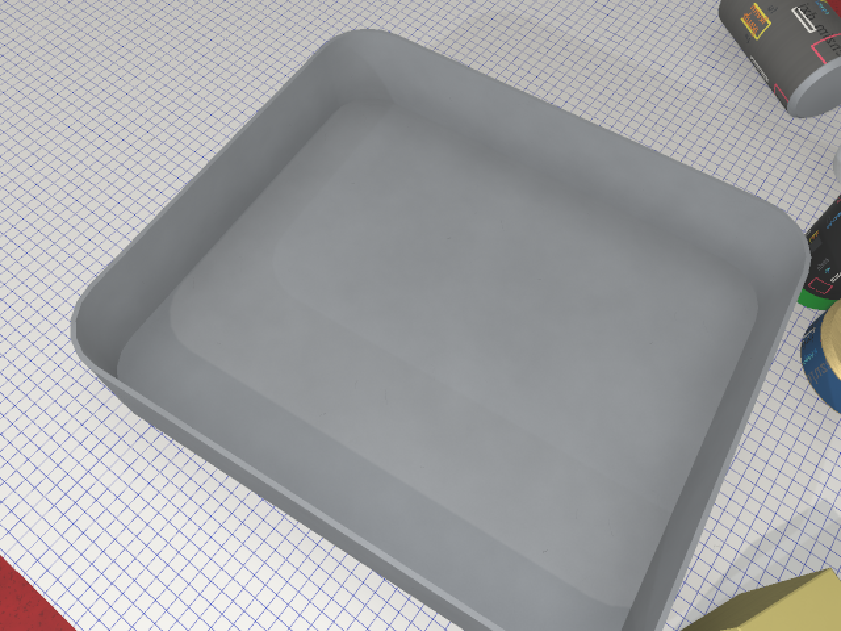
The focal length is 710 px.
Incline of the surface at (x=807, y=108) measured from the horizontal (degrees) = 90 degrees
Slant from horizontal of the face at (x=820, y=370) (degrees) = 90 degrees
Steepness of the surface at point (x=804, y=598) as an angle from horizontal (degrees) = 0 degrees
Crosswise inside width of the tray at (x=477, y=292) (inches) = 12.1 in
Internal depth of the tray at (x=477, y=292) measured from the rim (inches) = 2.6 in
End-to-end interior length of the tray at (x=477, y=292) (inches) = 13.8 in
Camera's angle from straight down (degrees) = 28 degrees
